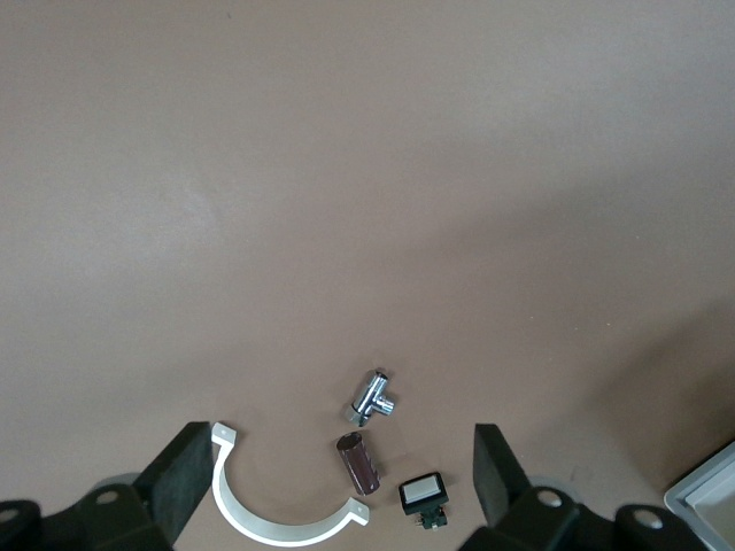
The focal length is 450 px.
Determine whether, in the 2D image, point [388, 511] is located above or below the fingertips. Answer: below
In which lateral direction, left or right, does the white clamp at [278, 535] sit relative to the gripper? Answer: left
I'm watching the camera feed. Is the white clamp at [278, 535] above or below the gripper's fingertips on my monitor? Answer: below
